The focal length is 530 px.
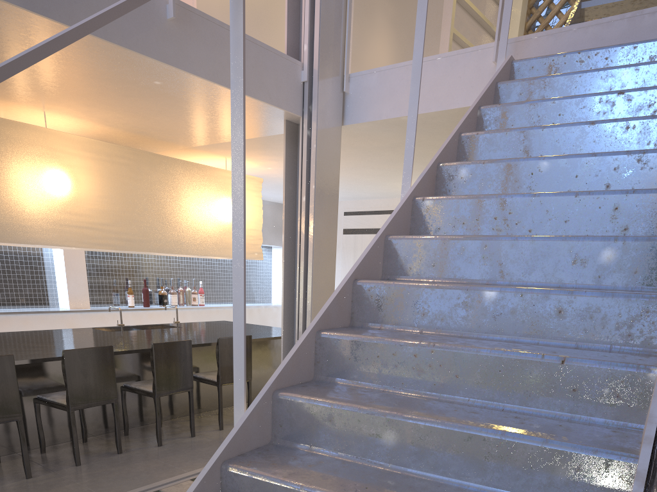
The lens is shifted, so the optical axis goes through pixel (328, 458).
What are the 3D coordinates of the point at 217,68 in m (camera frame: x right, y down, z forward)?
(-0.34, -1.19, 1.60)

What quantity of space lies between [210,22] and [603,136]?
118 cm

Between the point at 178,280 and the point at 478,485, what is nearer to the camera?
the point at 478,485

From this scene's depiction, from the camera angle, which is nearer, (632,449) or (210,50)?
(632,449)

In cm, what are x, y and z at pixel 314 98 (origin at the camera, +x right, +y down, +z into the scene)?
(-5, -128, 187)

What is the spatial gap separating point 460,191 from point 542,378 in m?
0.67

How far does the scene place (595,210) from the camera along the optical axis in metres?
0.98

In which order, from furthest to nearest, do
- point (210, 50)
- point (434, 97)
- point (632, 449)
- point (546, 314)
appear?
point (434, 97) > point (210, 50) > point (546, 314) > point (632, 449)

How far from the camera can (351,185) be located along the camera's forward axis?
335cm

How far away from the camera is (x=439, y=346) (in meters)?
0.81

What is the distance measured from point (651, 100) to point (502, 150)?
33cm

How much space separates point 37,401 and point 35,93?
1.04m

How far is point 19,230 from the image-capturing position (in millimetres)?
1997

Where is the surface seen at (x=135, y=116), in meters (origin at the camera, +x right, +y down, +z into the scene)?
(-0.74, -1.30, 2.01)

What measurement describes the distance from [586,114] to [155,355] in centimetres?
155

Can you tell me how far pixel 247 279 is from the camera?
445 cm

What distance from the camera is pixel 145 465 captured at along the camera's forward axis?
193 centimetres

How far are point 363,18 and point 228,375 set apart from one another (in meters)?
2.36

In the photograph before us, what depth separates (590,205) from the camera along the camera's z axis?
977 millimetres

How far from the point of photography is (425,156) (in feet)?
8.08

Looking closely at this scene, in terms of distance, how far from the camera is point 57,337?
2.35m

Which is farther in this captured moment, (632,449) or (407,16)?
(407,16)

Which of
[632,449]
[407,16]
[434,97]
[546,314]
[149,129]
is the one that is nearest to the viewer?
[632,449]
